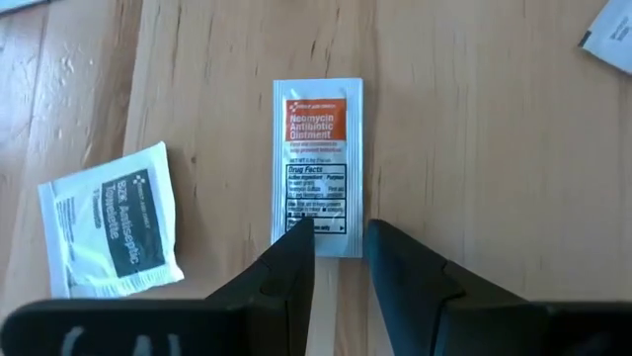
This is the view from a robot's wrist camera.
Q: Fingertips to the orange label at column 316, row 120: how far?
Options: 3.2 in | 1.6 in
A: 1.6 in
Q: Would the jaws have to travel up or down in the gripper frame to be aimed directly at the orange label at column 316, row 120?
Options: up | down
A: up
